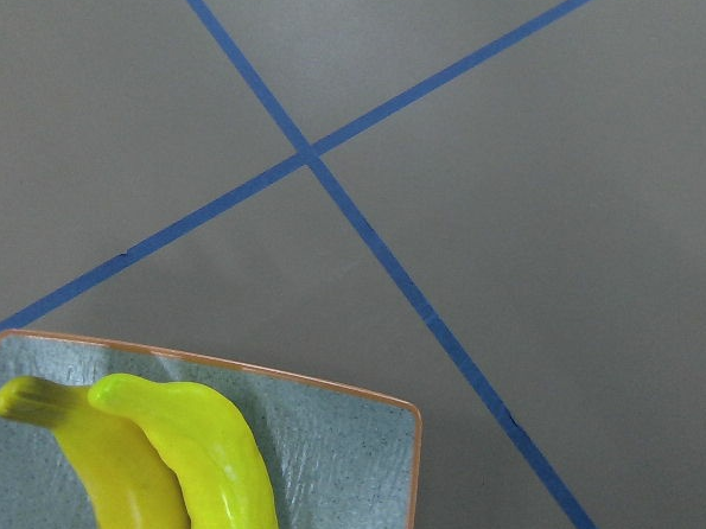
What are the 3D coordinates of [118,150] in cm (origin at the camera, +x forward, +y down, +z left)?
(36.8, -7.6, 15.6)

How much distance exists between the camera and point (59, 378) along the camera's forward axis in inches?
10.29

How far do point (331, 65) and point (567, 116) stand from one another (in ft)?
0.58

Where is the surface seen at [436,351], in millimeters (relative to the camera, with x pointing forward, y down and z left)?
(340, 54, -52)

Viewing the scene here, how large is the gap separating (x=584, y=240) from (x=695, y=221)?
8.4cm

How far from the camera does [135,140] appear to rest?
1.216ft

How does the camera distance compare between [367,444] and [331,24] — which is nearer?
[367,444]

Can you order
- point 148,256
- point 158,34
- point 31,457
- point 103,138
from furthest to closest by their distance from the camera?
point 158,34, point 103,138, point 148,256, point 31,457

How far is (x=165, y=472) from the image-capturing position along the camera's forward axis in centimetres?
24.0

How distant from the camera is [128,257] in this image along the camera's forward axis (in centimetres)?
34.6

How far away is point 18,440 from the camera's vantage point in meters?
0.26

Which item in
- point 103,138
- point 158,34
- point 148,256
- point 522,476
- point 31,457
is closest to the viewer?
point 31,457

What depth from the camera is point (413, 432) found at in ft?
0.86

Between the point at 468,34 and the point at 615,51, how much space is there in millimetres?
115

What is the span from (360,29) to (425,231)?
16.6 centimetres

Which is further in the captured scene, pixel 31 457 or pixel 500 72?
pixel 500 72

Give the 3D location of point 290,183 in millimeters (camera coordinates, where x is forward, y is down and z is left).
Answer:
(369, -54, 42)

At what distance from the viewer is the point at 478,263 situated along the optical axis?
36.0 cm

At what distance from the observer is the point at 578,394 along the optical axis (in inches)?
13.30

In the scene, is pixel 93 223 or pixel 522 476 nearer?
pixel 522 476

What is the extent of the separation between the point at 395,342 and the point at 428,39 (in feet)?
0.76

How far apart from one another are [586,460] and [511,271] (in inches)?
4.85

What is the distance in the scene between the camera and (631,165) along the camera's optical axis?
391 mm
